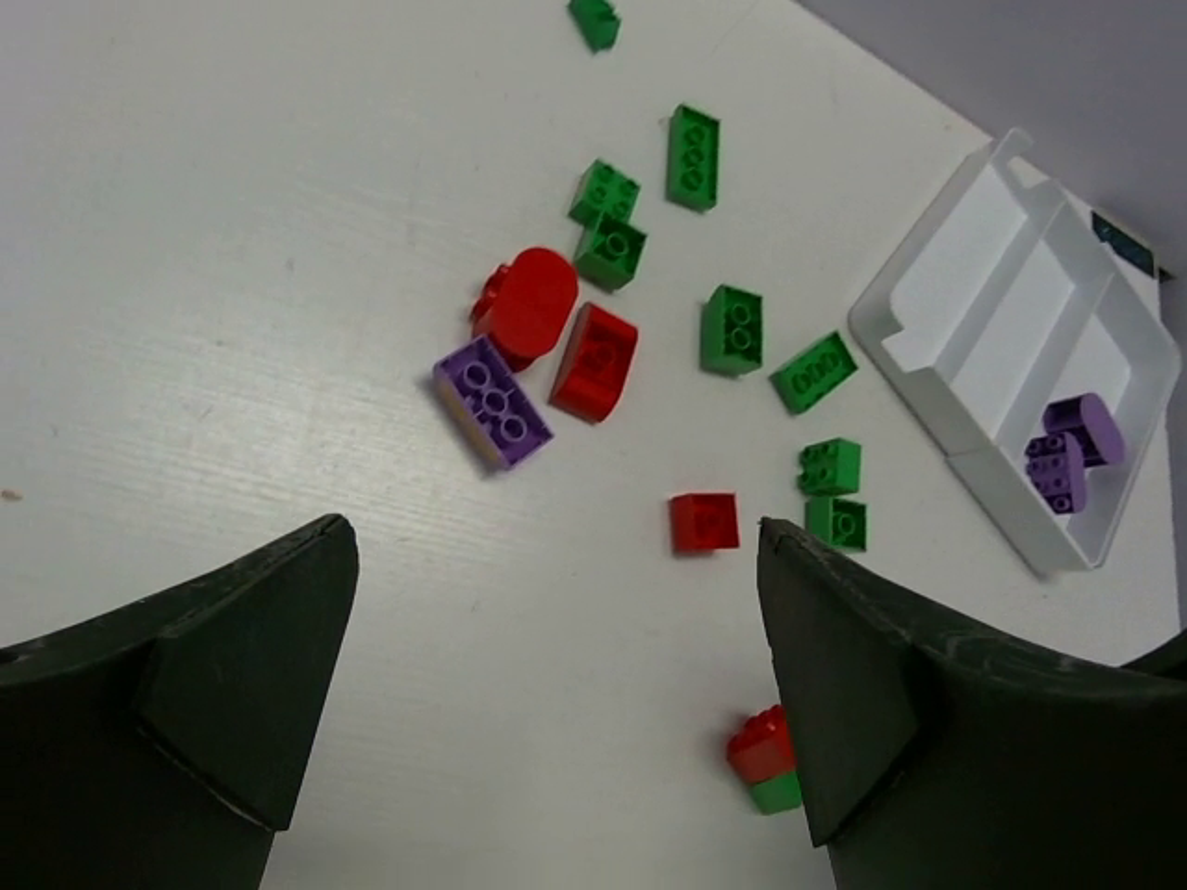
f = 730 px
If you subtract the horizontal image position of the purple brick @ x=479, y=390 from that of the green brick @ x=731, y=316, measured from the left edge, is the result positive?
yes
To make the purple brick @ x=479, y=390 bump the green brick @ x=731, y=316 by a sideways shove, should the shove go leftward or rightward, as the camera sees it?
rightward
